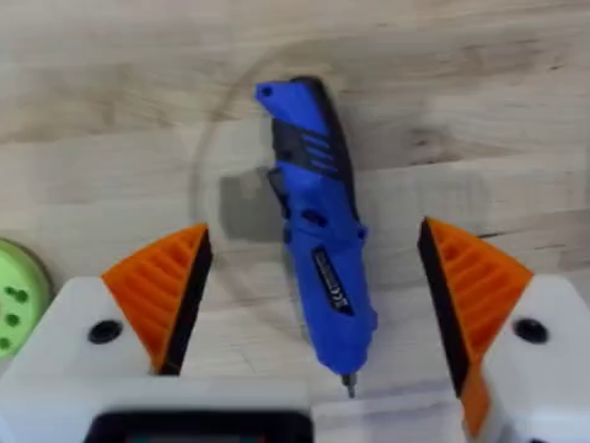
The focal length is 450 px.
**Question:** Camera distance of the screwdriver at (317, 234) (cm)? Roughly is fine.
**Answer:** I'd estimate 29 cm.

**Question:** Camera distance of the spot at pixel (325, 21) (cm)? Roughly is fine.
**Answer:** I'd estimate 30 cm.

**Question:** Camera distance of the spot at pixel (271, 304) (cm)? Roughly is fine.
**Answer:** I'd estimate 34 cm.

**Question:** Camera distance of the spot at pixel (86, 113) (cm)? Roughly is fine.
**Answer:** I'd estimate 31 cm.

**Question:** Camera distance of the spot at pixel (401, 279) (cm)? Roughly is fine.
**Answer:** I'd estimate 34 cm.

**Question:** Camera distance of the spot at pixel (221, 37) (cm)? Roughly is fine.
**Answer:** I'd estimate 30 cm.

